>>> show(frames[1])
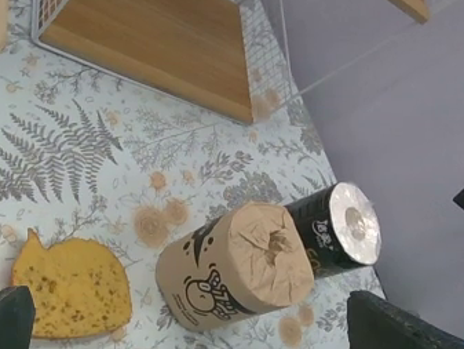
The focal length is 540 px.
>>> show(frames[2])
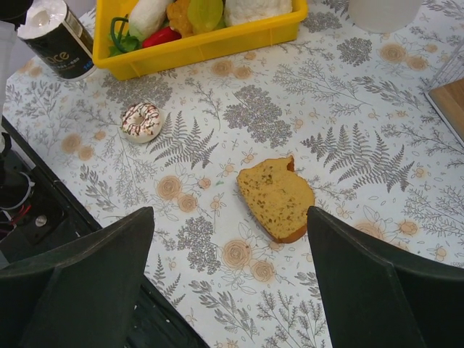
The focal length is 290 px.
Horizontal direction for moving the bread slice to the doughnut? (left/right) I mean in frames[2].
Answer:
left
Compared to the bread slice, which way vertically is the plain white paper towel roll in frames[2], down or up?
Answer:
up
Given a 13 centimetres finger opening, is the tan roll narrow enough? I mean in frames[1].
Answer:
Yes.
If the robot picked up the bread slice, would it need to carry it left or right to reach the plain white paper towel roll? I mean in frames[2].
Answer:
right
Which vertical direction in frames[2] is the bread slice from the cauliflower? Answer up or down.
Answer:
down
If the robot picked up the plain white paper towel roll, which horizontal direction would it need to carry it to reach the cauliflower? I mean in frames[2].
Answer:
left
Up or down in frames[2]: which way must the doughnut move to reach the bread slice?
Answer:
down
